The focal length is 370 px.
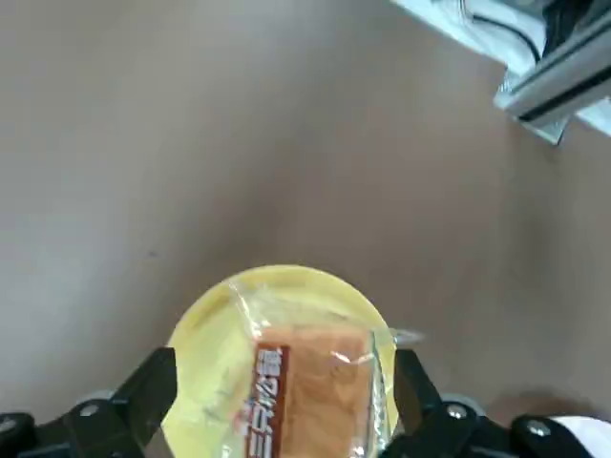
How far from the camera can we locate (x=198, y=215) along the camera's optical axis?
1.001 feet

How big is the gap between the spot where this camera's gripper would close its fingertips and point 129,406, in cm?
6.6

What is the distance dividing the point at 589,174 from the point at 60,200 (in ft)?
1.533

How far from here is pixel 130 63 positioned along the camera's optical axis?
30.9 centimetres

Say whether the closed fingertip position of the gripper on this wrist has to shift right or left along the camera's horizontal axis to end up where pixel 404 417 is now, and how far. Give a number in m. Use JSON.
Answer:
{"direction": "right", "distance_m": 0.040}

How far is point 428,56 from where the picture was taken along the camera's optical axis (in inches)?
13.32

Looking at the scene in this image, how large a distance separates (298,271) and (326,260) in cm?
3.0

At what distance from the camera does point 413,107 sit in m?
0.333

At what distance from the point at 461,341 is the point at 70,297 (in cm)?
32.5

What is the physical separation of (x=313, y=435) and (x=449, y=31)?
355 millimetres

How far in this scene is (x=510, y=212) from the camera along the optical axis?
334 mm

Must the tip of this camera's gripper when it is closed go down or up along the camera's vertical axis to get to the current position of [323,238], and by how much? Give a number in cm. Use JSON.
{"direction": "up", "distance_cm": 4.7}

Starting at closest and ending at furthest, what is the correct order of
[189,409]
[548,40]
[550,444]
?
[550,444], [189,409], [548,40]

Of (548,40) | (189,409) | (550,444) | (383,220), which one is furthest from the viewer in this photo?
(548,40)

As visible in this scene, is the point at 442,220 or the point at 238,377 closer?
the point at 238,377

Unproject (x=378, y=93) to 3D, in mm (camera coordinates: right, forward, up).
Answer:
(64, 330, 127)

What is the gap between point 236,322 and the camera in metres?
0.297

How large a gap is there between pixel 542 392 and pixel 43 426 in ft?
1.211

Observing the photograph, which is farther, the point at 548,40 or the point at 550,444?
the point at 548,40

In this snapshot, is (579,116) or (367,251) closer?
(367,251)

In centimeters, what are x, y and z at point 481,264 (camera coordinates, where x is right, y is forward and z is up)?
(15.5, 32.7, -2.7)

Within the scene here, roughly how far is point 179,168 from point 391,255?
0.633 feet

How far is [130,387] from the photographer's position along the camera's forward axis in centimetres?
10.9

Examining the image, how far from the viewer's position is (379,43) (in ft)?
1.097

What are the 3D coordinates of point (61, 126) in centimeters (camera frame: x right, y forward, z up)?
(-20.0, 29.9, 8.8)

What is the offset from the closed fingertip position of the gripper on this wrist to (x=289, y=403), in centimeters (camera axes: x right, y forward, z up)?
(-0.2, 5.4, -4.6)

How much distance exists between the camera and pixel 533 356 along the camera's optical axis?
32.6 centimetres
